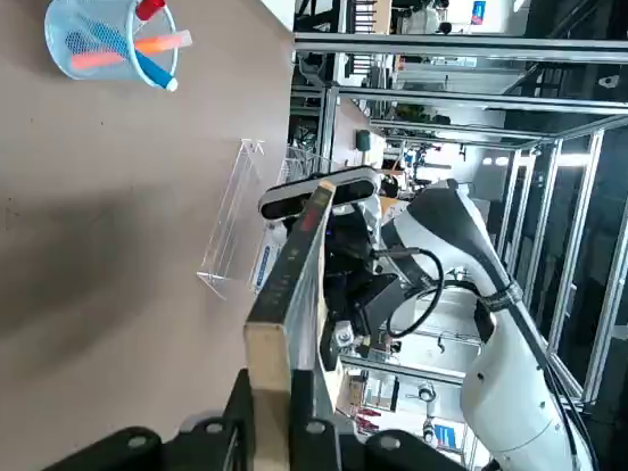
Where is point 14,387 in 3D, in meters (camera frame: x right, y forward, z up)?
(-0.314, 0.444, -0.159)

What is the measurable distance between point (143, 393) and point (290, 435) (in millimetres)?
662

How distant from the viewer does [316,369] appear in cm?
22.5

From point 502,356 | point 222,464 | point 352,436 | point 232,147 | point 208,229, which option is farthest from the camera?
point 232,147

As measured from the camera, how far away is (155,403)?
0.726m

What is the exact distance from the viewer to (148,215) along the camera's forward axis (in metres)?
0.643

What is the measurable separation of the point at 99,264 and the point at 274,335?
510 millimetres

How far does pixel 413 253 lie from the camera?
499 mm

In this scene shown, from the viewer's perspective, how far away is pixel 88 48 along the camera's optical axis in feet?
1.483

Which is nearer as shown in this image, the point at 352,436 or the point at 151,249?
the point at 352,436

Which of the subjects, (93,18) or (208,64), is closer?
(93,18)

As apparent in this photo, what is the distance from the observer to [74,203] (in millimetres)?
497

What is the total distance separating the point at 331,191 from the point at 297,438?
0.187m

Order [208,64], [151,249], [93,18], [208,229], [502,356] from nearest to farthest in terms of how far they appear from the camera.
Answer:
[93,18]
[502,356]
[151,249]
[208,64]
[208,229]

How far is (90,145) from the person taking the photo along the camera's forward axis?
20.18 inches

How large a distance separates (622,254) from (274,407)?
1986mm

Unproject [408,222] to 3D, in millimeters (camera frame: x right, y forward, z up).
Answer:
(116, 546, 16)

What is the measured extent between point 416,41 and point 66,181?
2.933ft

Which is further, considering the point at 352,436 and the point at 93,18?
the point at 93,18

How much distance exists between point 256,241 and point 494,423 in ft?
2.315

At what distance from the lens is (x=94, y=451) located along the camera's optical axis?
0.097 m

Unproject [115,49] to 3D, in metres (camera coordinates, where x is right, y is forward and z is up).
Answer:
(-0.198, 0.438, 0.186)

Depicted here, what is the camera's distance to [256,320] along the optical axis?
0.117 meters
